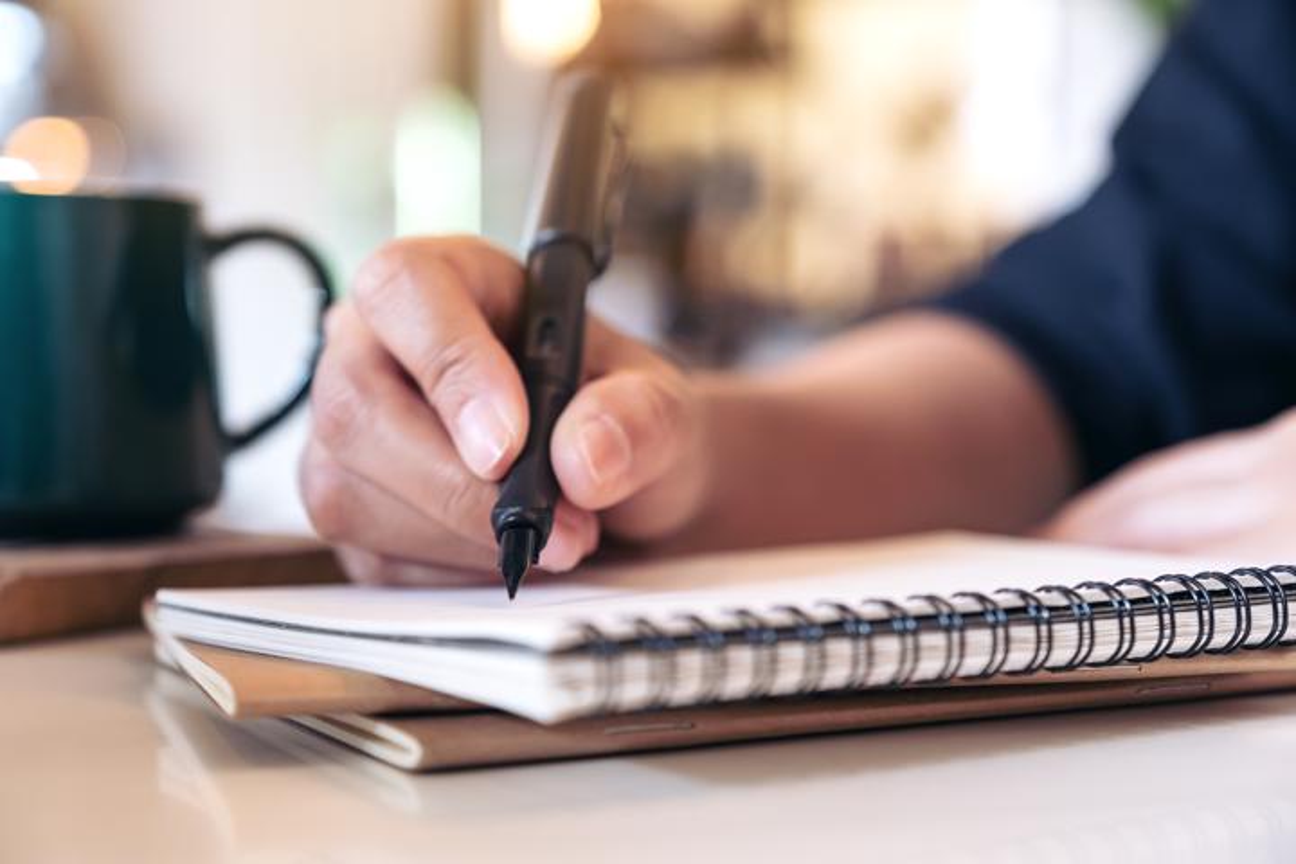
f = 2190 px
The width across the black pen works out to 0.013 metres.
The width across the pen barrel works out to 0.013 metres.
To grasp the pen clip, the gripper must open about 0.006 metres.
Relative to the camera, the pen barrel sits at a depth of 0.492 metres.
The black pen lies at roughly 0.512 metres from the camera.
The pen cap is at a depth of 0.541 metres.
